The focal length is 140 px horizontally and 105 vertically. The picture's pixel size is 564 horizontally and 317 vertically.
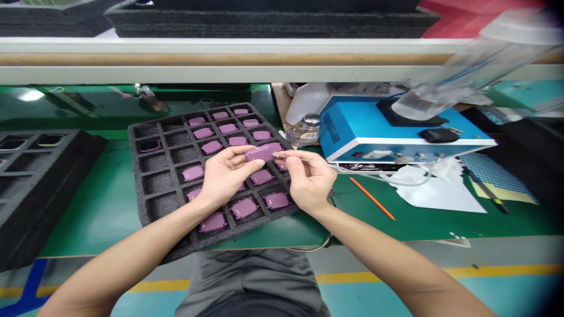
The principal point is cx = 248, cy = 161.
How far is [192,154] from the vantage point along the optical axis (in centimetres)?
36.3

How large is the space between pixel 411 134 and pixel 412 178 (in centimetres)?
15.8

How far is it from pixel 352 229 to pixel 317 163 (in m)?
0.149

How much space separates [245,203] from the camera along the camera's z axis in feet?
0.924

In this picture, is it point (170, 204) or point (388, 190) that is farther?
point (388, 190)

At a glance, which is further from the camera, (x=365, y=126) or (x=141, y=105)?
(x=141, y=105)

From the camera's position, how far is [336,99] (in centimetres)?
31.6

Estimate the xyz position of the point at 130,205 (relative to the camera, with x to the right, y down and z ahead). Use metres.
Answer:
(-0.260, 0.130, 0.314)

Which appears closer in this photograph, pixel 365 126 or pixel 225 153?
pixel 225 153

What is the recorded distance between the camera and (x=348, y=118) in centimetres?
28.5

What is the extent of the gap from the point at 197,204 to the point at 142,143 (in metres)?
0.295

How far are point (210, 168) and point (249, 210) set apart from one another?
13.7cm

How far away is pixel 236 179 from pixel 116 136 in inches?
17.65

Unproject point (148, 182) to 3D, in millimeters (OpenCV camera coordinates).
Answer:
(-221, 65, 315)

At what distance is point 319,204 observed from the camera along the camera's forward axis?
0.719 feet

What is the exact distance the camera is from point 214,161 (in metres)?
0.221

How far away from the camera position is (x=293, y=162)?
216 millimetres

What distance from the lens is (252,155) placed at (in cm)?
23.3

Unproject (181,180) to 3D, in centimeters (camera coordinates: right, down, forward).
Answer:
(-14.9, 5.9, 32.1)

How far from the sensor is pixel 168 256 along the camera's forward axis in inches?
9.02

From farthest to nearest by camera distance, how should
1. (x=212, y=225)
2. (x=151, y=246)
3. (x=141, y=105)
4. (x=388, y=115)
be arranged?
(x=141, y=105) > (x=388, y=115) > (x=212, y=225) > (x=151, y=246)

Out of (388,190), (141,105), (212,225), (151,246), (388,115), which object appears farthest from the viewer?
(141,105)

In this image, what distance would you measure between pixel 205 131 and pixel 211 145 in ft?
0.220
